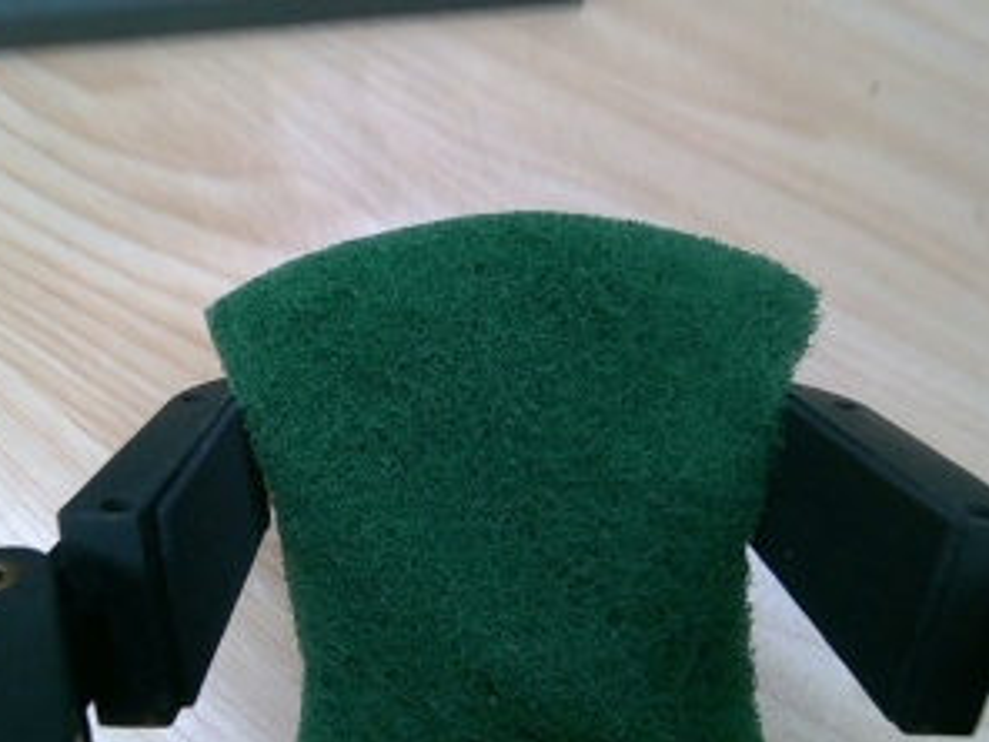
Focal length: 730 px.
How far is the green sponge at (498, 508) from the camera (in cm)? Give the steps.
Real size ≈ 6.0 cm
Opposite edges: (278, 508), (760, 508)
Size in the image = 760 - 278 = 482 px
Distance from the camera = focal length × real size / size in the image = 730 × 6.0 / 482 = 9.1 cm
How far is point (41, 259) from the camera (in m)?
0.186
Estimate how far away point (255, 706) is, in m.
0.148
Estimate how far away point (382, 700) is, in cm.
8.9
